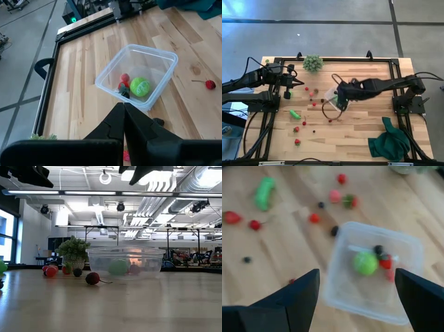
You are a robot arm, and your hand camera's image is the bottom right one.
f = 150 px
Input: The point at <246, 291> is how far from the camera? [m] Digits only.
Output: 0.352
Input: Measure how far the tupperware at <376, 274> and the point at <309, 305> are from each other. [m] Digits only.
Output: 0.284
Input: Please tell me the depth of the point at <441, 182> as seen from the camera. [m] Digits only.
Output: 0.393
Input: Quick sanity check: the tupperware at <376, 274> more than 0.2 m out from the camera?
Output: Yes
Input: What's the depth of the point at <250, 283> in this frame? [m] Digits only.
Output: 0.356
Input: Give me the depth of the point at <402, 292>. [m] Digits only.
Output: 0.092
Input: how far away is the point at <402, 292> from the point at <441, 182>
[m] Digits only.
Output: 0.448
Input: The point at <309, 305> — depth? [m] Digits only.
Output: 0.085
